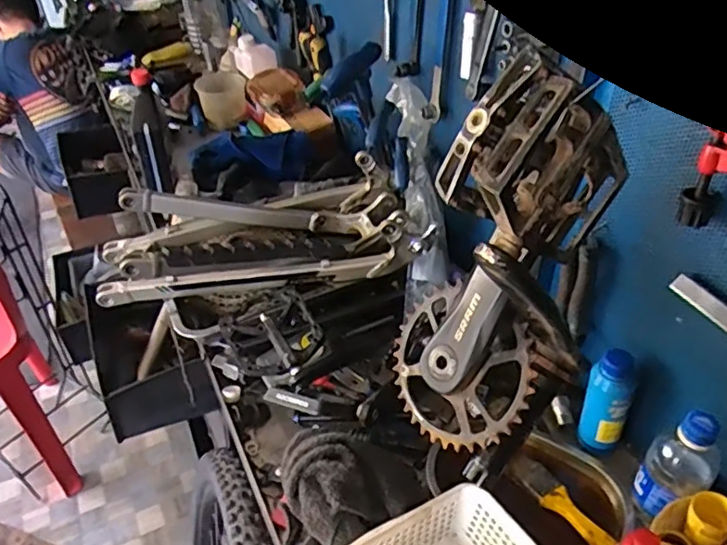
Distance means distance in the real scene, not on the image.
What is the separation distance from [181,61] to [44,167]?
891mm

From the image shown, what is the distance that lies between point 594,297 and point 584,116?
0.394 m

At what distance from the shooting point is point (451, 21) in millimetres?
805

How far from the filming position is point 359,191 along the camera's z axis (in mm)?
931

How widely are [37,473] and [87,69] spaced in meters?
1.299

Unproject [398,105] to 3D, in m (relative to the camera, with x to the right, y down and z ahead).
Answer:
(0.055, -0.264, 0.951)

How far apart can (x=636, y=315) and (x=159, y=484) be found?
1392 millimetres

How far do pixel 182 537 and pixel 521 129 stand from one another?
1540mm

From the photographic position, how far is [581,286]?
27.32 inches

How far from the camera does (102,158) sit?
1.628 metres

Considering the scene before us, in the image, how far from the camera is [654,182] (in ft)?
1.870

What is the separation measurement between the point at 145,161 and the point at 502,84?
82.9 centimetres

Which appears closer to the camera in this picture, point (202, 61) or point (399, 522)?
point (399, 522)

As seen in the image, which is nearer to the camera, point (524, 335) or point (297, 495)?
point (524, 335)

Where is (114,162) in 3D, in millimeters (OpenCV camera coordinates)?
(-679, -300, 1644)

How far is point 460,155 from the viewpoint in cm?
35.4

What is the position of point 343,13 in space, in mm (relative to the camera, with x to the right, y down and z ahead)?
(-37, -477, 1109)

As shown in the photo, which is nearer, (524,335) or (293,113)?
(524,335)

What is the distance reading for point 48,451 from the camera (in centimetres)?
162.6

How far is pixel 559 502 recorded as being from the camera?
0.655 metres

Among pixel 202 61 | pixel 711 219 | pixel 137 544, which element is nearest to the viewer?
pixel 711 219

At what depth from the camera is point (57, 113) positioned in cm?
221.7

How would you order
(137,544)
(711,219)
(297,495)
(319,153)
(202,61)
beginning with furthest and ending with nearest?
1. (202,61)
2. (137,544)
3. (319,153)
4. (297,495)
5. (711,219)
